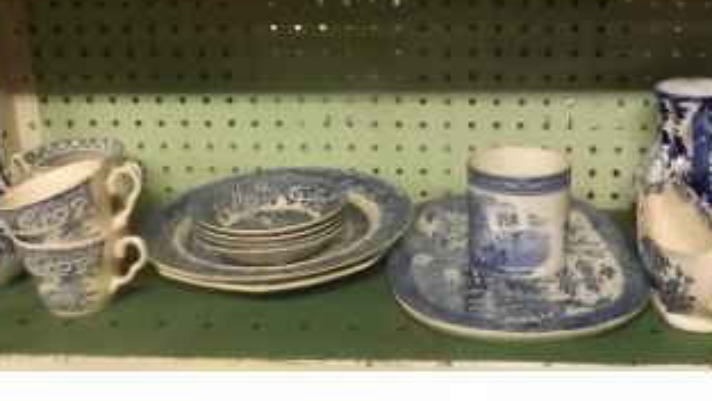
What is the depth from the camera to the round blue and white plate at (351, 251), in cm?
103.8
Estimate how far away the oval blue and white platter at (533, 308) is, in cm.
96.1
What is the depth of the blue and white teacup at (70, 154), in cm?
106.0
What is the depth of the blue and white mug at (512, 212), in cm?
95.4
